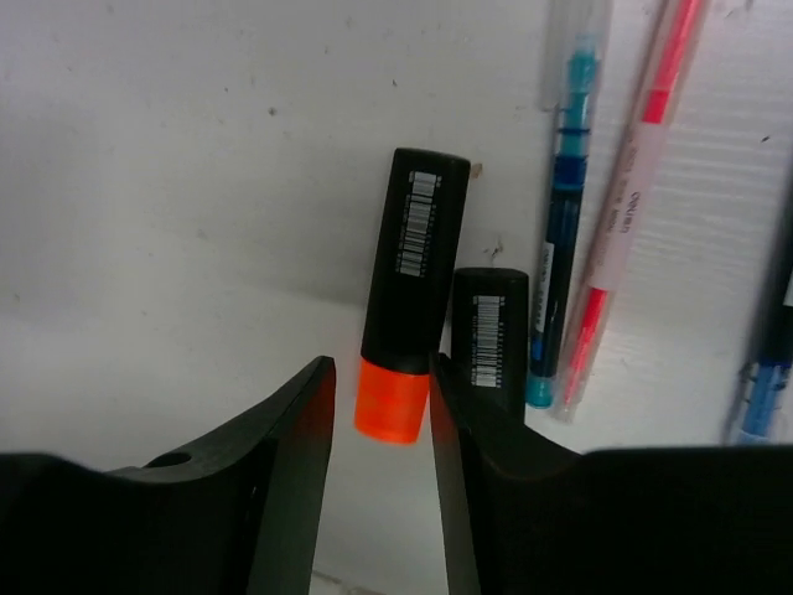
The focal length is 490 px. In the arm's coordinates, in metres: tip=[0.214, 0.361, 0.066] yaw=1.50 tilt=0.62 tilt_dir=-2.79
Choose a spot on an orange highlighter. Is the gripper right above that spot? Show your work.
Orange highlighter: at (428, 185)
Spot straight below the gripper: (398, 341)
Error right in the image ≈ 0.009 m
Error up in the image ≈ 0.051 m
Image right, in the arm's axes = (cos(yaw), sin(yaw)) = (cos(1.50), sin(1.50)) = (0.071, 0.997)
Image up, in the arm's axes = (-sin(yaw), cos(yaw)) = (-0.997, 0.071)
Move = error right × image right + error up × image up = 0.009 × (0.071, 0.997) + 0.051 × (-0.997, 0.071) = (-0.050, 0.013) m
New position = tip + move = (0.214, 0.361) + (-0.050, 0.013) = (0.164, 0.374) m
Distance to move = √((-0.050)² + 0.013²) = 0.052 m
Lined up (within 0.02 m)? 0.052 ≥ 0.02, so no
